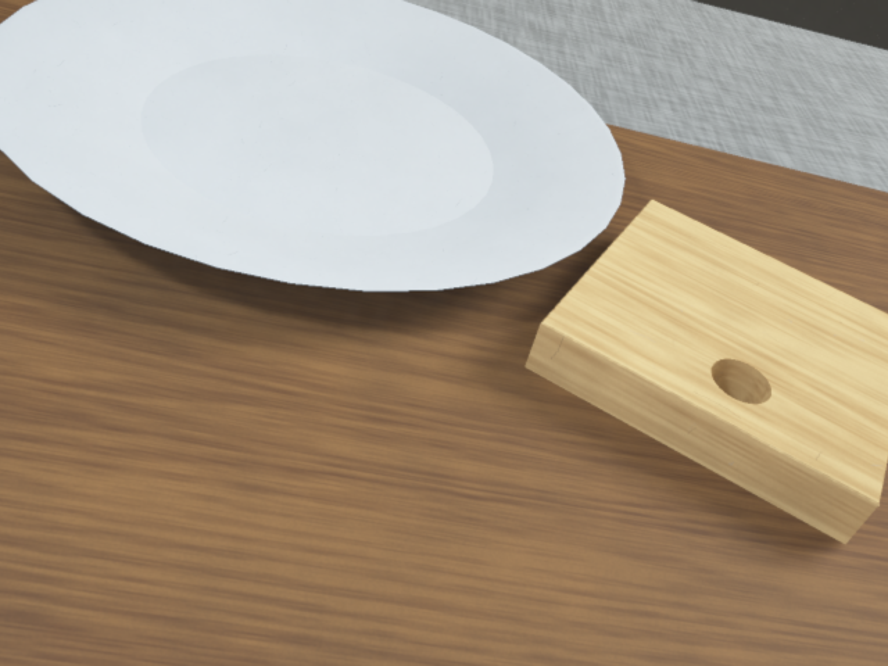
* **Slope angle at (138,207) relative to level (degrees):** 21°
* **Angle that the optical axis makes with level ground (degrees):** 40°
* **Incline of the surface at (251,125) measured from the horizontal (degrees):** 0°
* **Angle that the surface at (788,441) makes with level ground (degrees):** 0°
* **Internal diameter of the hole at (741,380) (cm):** 2 cm
